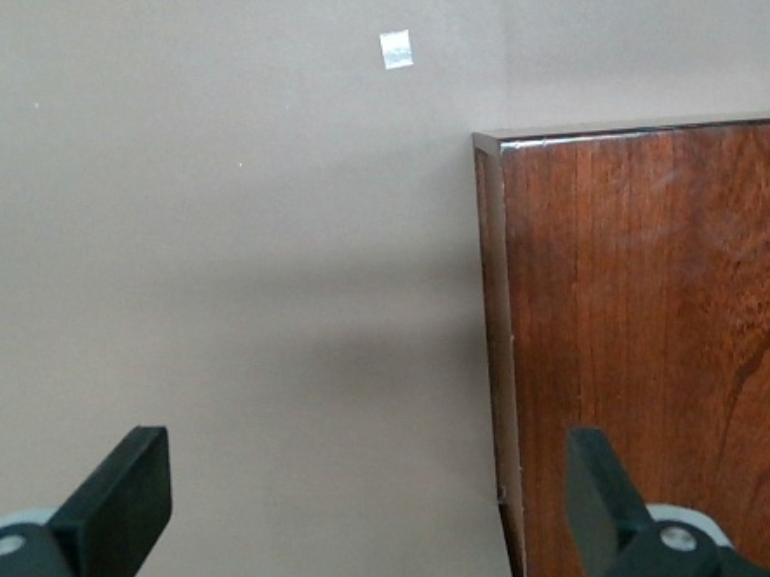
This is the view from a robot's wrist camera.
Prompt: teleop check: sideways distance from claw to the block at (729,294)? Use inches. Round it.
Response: 7 to the right

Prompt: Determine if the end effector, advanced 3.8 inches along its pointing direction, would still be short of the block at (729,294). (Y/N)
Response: Y

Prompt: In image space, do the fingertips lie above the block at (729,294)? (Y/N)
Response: N

